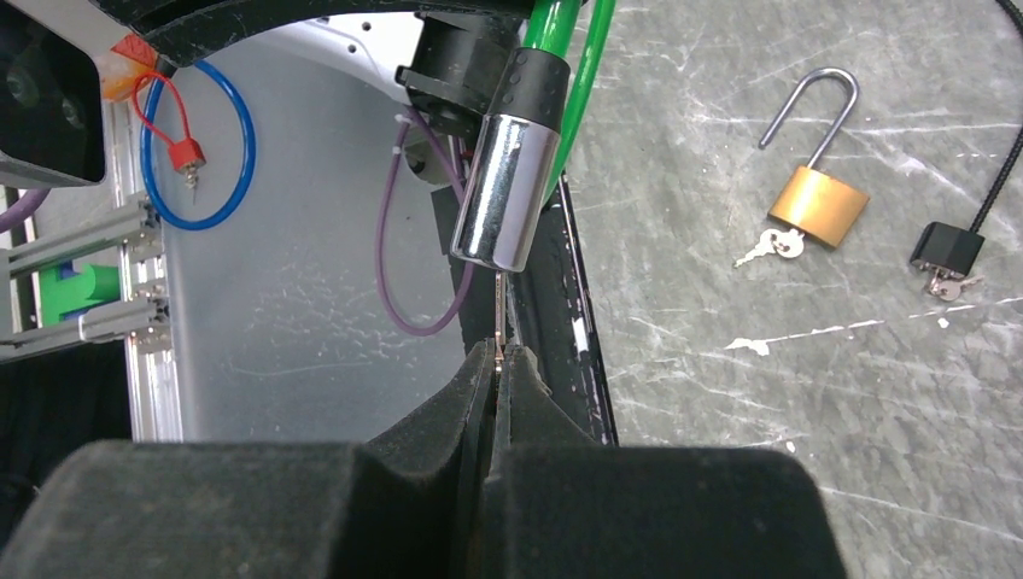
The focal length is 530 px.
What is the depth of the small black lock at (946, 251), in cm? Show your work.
Real size ≈ 3.5 cm
Edge pixels: (937, 274), (956, 227)
Size in the image = √((956 − 937)² + (274 − 227)²) = 51 px
Depth = focal length × real size ÷ size in the image = 530 × 3.5 ÷ 51 = 36.4 cm
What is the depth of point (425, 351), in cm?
51.4
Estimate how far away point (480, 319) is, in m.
0.496
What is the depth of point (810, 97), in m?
0.420
